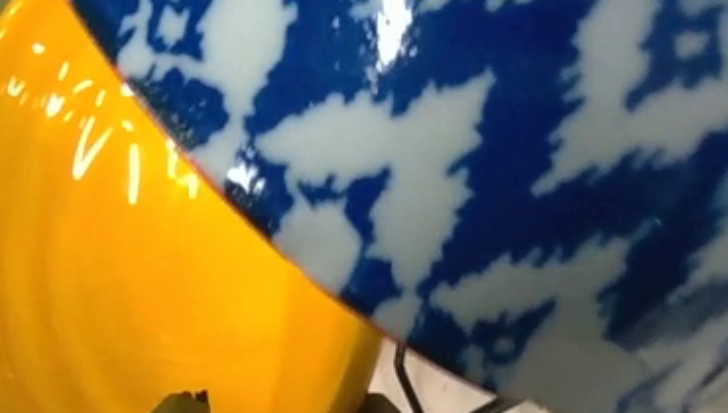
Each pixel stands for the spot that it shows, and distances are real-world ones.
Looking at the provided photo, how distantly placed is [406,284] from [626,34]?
0.023 m

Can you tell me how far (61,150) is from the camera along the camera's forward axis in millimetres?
183

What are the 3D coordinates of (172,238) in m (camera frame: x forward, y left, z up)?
(0.179, 0.041, -0.007)

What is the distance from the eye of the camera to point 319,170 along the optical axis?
0.062 meters

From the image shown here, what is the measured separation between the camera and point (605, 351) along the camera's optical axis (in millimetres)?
72

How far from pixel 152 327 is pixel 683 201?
0.138 metres

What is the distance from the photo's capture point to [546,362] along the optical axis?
71 mm

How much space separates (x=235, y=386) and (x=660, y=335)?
0.110 m

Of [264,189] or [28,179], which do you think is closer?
[264,189]

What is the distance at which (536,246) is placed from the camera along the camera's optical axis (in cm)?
6.4

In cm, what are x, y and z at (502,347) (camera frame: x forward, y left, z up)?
(6.9, -1.1, -1.1)

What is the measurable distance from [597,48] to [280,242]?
26 millimetres

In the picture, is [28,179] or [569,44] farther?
[28,179]

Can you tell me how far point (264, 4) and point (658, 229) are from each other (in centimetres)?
3.3

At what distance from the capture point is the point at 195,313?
0.177m

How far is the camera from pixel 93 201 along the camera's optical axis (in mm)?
183

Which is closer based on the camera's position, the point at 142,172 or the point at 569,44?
the point at 569,44

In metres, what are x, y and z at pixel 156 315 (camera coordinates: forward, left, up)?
(0.180, 0.045, -0.024)

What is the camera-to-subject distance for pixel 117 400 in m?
0.179

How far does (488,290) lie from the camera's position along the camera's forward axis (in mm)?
66

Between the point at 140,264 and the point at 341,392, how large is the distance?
6.6cm
